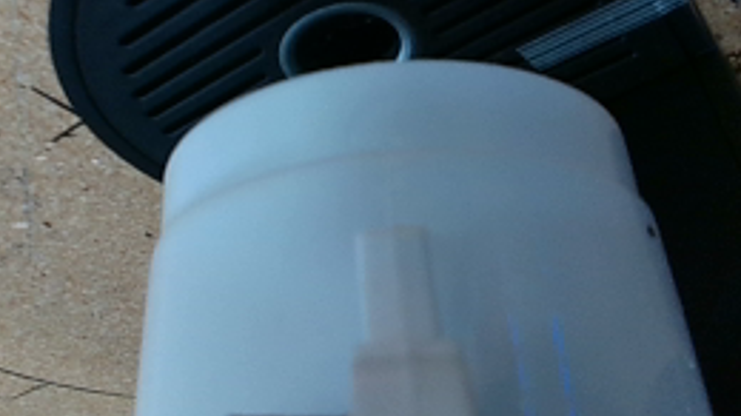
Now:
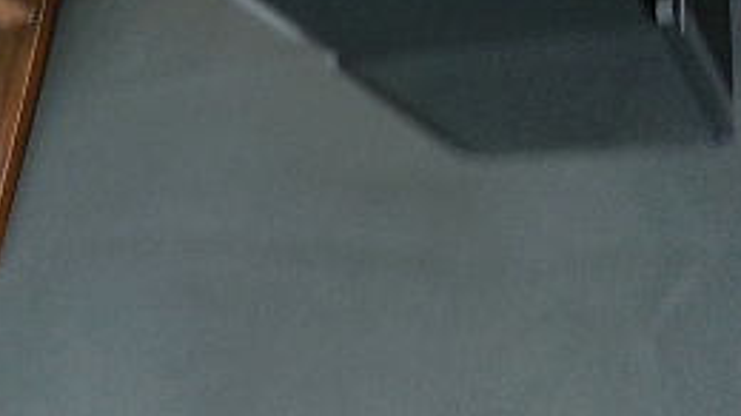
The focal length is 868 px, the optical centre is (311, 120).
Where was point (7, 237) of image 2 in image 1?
out of view
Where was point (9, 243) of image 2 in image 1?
out of view
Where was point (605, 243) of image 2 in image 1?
out of view
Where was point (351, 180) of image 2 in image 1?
out of view
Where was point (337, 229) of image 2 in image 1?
out of view
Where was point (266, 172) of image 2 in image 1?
out of view
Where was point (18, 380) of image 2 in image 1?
out of view
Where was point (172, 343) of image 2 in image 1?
out of view
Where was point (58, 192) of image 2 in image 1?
out of view
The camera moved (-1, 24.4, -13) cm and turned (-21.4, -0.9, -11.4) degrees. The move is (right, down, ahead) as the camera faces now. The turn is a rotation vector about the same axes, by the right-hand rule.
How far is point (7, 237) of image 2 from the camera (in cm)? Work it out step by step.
In image 1: out of view, so can't triangulate
Depth by eye ~ 75.2 cm
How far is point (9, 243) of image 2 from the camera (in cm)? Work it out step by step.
In image 1: out of view, so can't triangulate
Depth by eye ~ 74.8 cm
